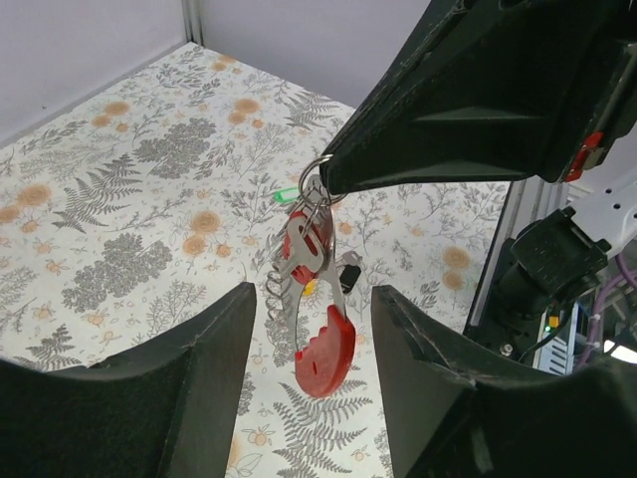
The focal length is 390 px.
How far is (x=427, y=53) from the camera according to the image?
12.5cm

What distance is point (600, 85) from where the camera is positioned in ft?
0.383

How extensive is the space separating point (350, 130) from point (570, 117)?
0.074 m

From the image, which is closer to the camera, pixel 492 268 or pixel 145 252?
pixel 145 252

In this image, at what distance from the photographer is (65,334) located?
42.1 centimetres

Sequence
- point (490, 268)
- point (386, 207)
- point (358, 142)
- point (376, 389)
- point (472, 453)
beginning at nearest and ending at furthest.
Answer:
point (472, 453)
point (358, 142)
point (376, 389)
point (490, 268)
point (386, 207)

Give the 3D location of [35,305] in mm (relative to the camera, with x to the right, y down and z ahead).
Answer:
(-326, 69, 436)

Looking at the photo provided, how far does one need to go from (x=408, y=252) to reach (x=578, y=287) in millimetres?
211

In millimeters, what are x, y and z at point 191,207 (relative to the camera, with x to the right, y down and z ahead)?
(-183, -52, 547)

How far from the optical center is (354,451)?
1.267ft

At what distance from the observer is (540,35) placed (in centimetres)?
12.2

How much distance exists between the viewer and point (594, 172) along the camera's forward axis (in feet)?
2.235

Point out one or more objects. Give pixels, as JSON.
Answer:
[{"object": "keyring", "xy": [317, 178]}]

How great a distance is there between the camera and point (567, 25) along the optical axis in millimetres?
115

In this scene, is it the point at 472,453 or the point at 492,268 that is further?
the point at 492,268

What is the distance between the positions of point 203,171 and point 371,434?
43.2 centimetres

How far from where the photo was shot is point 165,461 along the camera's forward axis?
0.070 metres

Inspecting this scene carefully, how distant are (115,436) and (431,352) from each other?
0.196ft
